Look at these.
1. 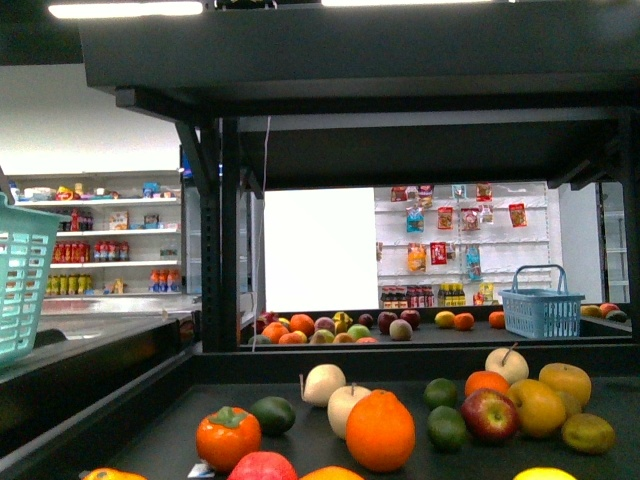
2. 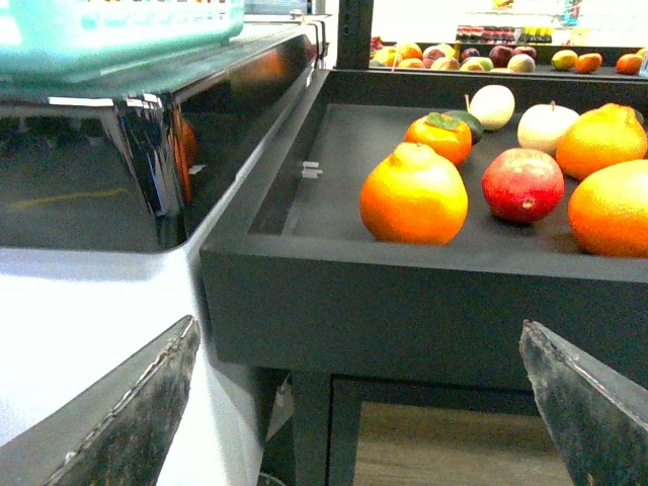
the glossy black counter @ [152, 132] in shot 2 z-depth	7 inches
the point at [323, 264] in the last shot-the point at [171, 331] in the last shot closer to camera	the point at [171, 331] in the last shot
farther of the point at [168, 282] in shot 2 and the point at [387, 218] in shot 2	the point at [387, 218] in shot 2
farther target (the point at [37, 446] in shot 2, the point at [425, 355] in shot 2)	the point at [425, 355] in shot 2
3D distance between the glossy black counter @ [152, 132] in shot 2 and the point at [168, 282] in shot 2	3 inches
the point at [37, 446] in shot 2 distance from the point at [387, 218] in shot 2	11 inches
